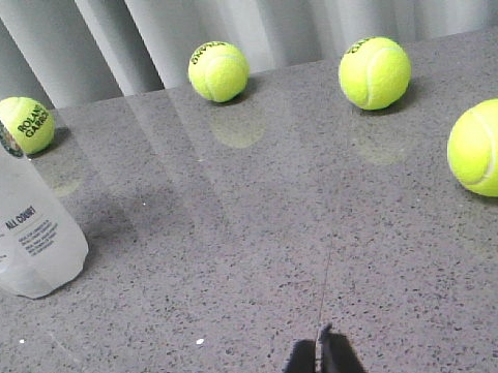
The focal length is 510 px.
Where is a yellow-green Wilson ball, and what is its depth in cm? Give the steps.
Location: (217, 71)
Opposite edges: (188, 64), (248, 78)
Apparent size = sqrt((248 - 188)^2 + (78 - 64)^2) = 62 px
True size ≈ 6.7 cm
Distance = focal length * true size / apparent size = 510 * 6.7 / 62 = 55.1 cm
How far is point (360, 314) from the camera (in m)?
0.315
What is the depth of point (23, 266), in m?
0.376
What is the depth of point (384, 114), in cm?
49.2
